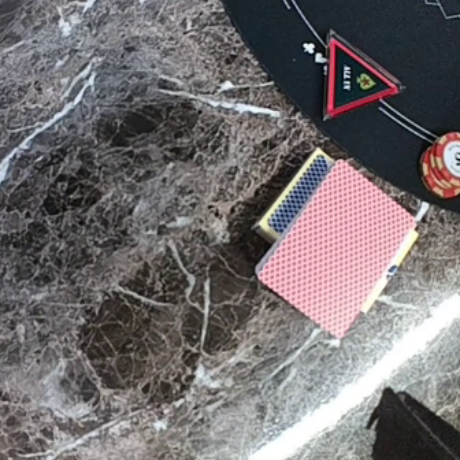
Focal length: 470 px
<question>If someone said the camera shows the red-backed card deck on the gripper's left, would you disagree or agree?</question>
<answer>Disagree</answer>
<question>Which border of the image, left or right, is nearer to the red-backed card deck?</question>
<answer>Right</answer>
